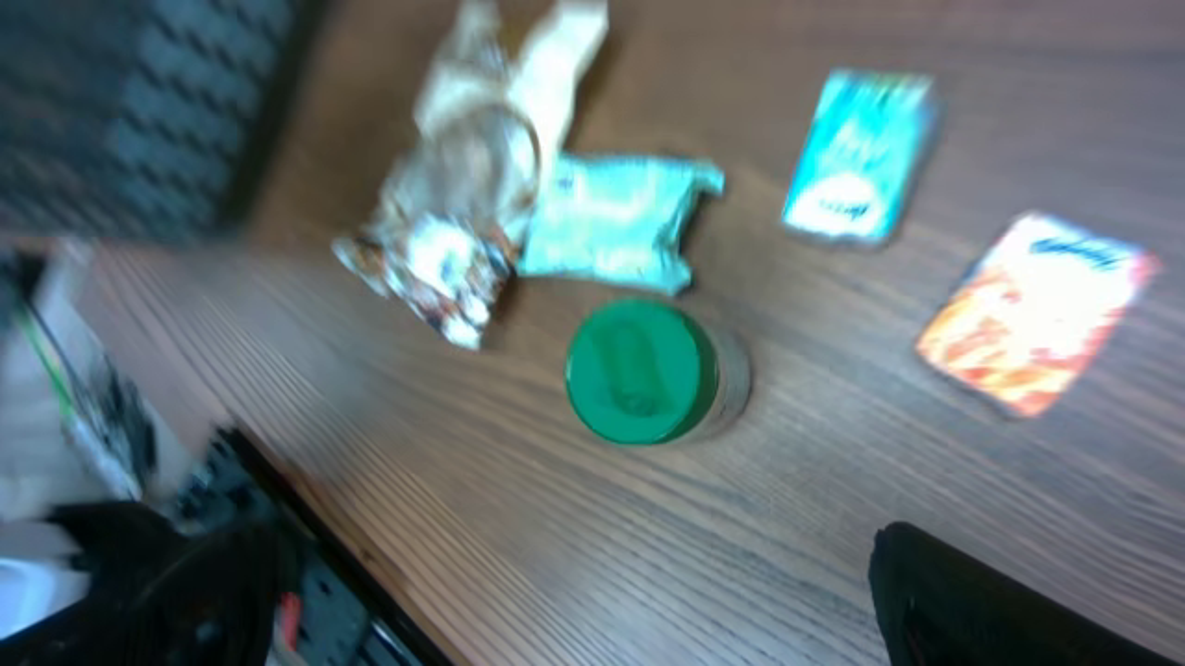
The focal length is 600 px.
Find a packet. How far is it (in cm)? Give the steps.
Position in the image: (1013, 339)
Edge pixels: (975, 387), (1096, 235)
Span in the image = √((1096 − 975)² + (387 − 235)²) = 194 px
True span ≈ 7.5 cm
Depth = focal length × true span ÷ span in the image = 600 × 7.5 ÷ 194 = 23.2 cm
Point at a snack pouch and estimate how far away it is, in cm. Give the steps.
Position in the image: (615, 209)
Edge pixels: (613, 283), (630, 159)
Span in the image = √((630 − 613)² + (283 − 159)²) = 125 px
True span ≈ 7.4 cm
Depth = focal length × true span ÷ span in the image = 600 × 7.4 ÷ 125 = 35.5 cm
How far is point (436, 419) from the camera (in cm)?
42.9
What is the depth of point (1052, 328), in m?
0.238
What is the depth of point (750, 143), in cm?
33.6
